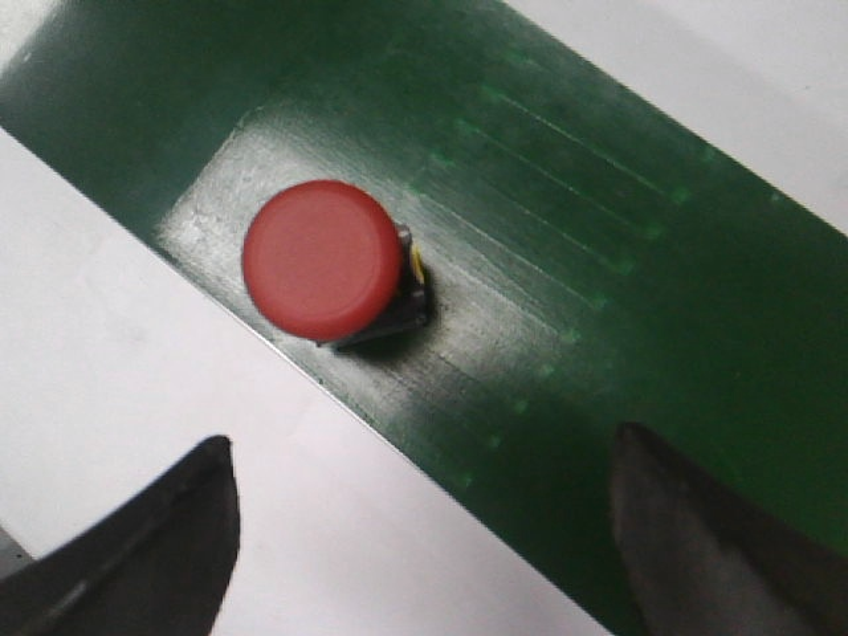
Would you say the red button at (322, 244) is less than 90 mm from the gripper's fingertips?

yes

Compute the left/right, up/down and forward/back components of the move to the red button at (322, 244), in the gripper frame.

24 mm left / 33 mm up / 39 mm forward

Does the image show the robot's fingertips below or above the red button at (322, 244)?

below

